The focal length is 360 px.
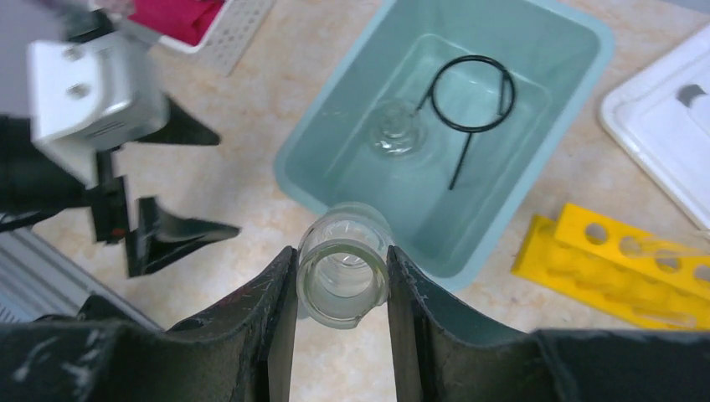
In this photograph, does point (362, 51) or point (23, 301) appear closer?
point (362, 51)

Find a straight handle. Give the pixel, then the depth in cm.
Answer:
(469, 93), 47.8 cm

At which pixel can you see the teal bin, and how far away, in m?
[585,84], 0.319 m

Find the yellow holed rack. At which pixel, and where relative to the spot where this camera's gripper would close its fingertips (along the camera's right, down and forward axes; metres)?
(619, 260), offset (0.252, 0.033, 0.187)

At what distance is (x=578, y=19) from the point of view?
0.328 m

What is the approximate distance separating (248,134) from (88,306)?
12.90 inches

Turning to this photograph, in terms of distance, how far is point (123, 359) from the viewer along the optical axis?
35mm

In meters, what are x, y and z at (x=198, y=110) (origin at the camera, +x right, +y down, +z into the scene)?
(-0.236, -0.141, 0.544)

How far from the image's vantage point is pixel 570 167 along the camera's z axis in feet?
1.461

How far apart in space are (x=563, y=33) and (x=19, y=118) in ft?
1.419

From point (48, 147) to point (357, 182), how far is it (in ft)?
1.137

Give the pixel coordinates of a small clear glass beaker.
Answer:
(343,289)

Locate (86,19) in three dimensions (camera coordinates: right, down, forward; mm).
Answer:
(-120, -82, 159)

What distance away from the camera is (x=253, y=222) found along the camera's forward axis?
19.54 inches

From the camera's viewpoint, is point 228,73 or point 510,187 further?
point 228,73

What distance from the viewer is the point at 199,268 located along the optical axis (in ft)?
1.626

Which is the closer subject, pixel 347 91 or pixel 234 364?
pixel 234 364

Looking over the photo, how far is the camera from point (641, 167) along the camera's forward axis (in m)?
0.424

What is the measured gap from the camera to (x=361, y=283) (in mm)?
141

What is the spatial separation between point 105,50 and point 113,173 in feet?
0.254

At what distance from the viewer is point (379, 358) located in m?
0.437
